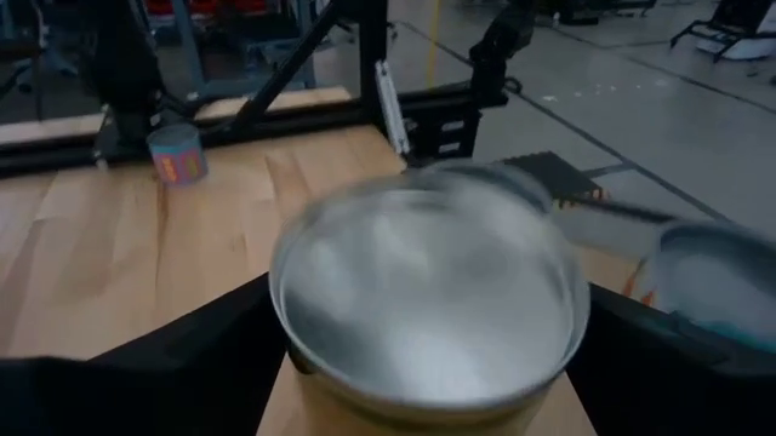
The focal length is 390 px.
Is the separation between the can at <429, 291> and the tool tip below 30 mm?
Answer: yes
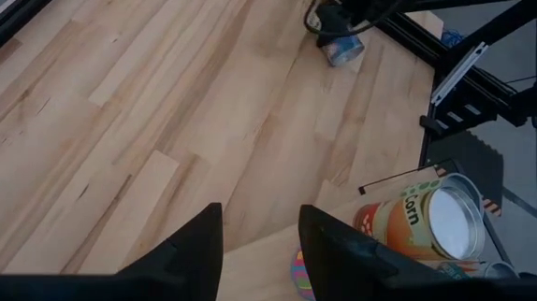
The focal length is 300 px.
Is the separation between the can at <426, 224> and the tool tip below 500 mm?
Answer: yes
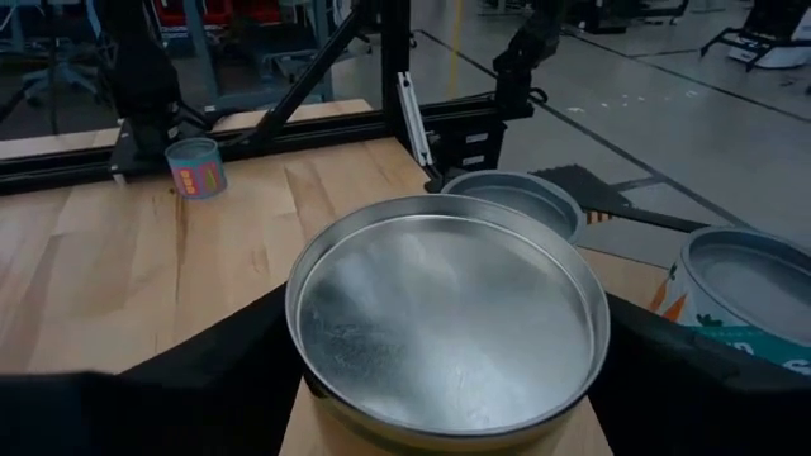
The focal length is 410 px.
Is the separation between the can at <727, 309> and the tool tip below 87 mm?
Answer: no
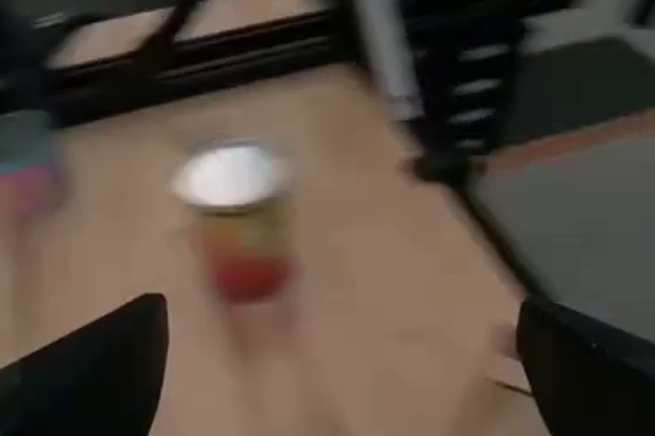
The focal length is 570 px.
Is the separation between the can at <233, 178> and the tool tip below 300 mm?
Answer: yes
